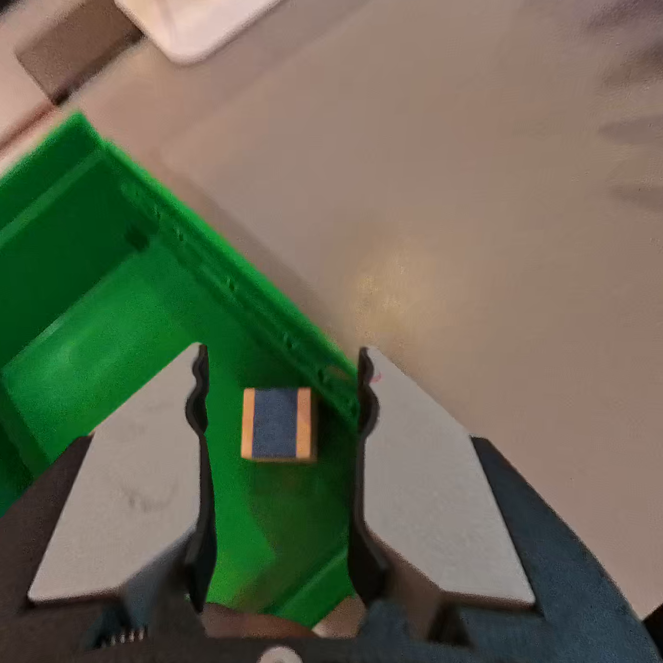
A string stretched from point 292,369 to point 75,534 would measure 21.4 centimeters.
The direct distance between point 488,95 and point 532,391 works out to 22.7 centimeters.
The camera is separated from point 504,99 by 34.7 centimeters.
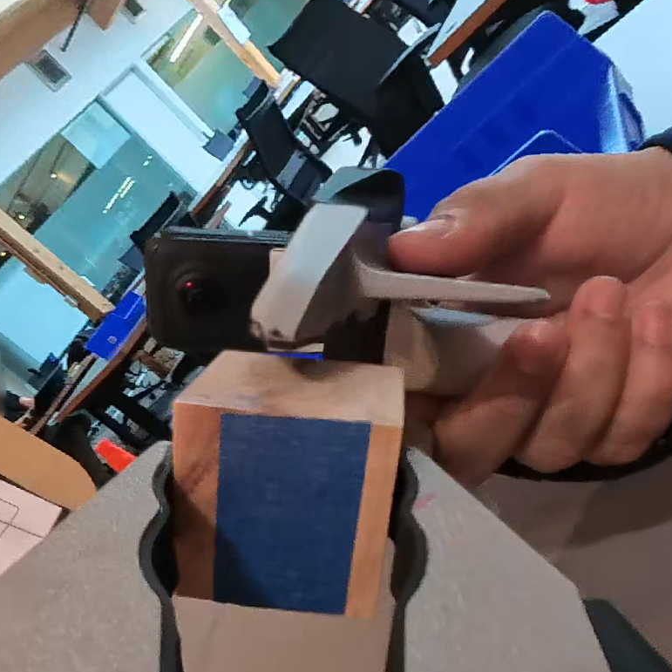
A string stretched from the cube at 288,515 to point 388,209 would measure 11.6 centimeters.
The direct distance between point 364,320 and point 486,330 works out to 3.6 centimeters.
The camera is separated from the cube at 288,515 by 12.0 centimeters.
